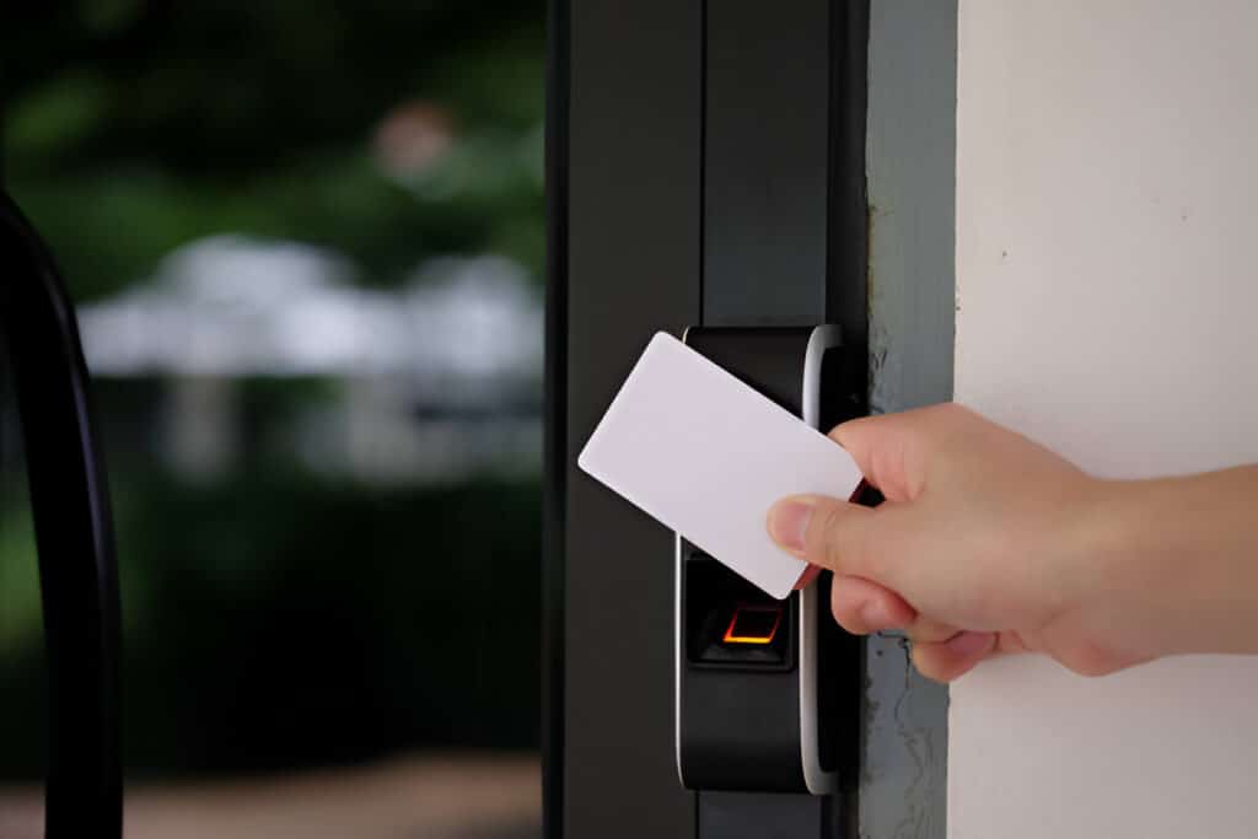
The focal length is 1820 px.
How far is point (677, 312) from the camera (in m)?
0.73
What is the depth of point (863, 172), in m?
0.71
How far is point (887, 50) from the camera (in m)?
0.70
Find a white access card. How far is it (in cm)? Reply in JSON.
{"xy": [714, 458], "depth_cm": 63.7}
